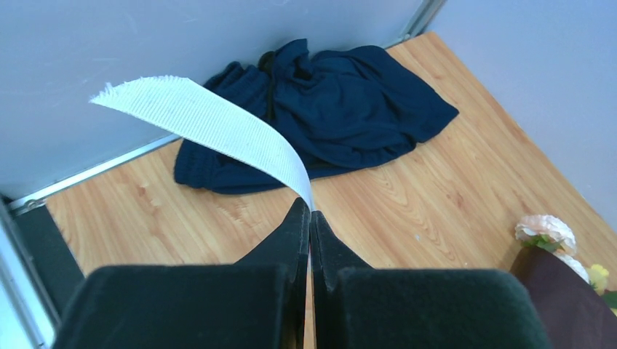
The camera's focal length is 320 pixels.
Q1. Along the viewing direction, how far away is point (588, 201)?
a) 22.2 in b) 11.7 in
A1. a

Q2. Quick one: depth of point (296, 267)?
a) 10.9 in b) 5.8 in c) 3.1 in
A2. c

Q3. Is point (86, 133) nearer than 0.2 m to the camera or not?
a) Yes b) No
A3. b

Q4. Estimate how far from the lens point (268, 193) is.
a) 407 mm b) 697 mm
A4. a

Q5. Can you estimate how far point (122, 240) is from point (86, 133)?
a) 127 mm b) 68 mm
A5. a

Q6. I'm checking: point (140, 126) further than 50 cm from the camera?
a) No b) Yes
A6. a

